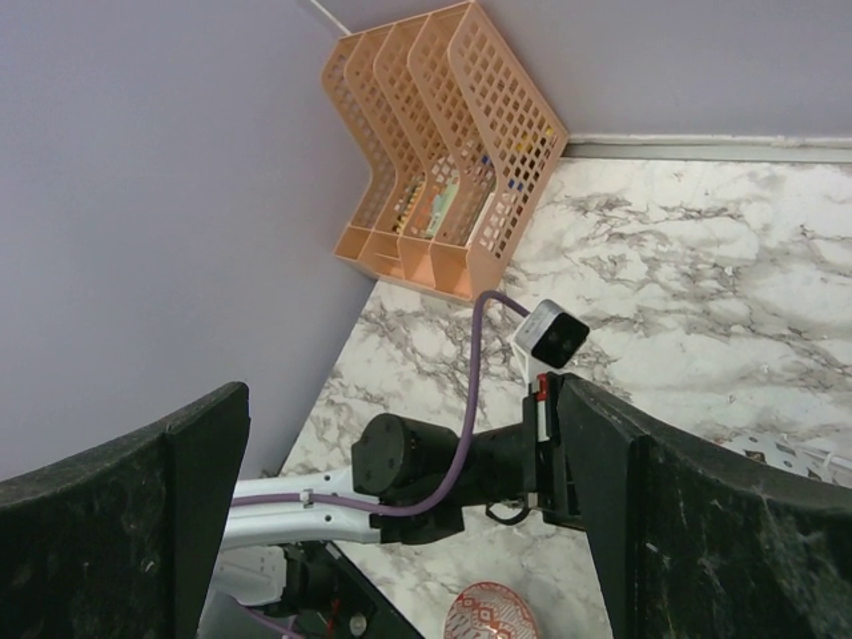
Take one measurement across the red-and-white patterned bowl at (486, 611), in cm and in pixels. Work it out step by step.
True span ≈ 9.0 cm
Opposite edges: (450, 610), (530, 610)
Span in the image = 530 - 450 = 80 px
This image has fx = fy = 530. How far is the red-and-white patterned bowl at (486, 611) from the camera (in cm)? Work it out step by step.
Depth = focal length × true span / span in the image = 530 × 9.0 / 80 = 59.6 cm
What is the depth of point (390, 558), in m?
0.74
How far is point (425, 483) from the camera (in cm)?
37.5
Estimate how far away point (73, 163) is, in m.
0.69
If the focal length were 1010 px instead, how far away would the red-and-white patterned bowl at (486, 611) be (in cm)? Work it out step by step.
Depth = focal length × true span / span in the image = 1010 × 9.0 / 80 = 113.6 cm
